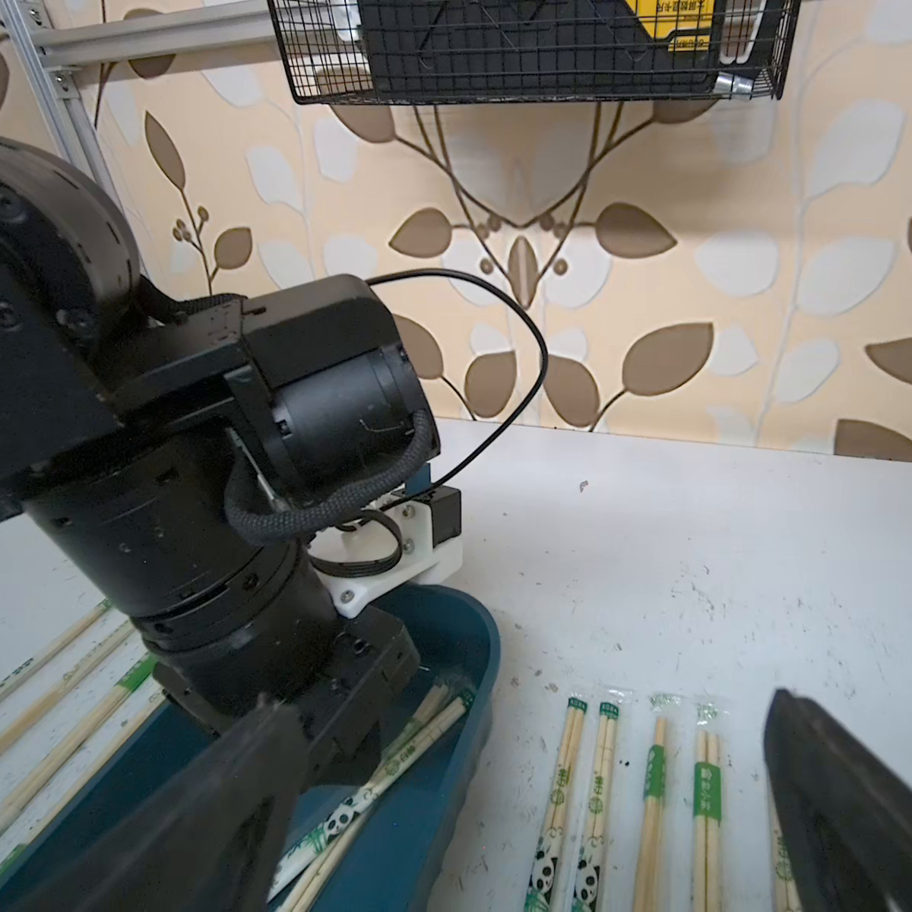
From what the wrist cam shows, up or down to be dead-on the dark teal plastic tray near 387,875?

Down

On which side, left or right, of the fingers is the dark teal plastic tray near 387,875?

Left

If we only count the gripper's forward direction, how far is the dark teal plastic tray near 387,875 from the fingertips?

76 millimetres

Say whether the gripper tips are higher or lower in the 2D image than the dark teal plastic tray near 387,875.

Higher

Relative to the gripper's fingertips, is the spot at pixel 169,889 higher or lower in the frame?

Lower

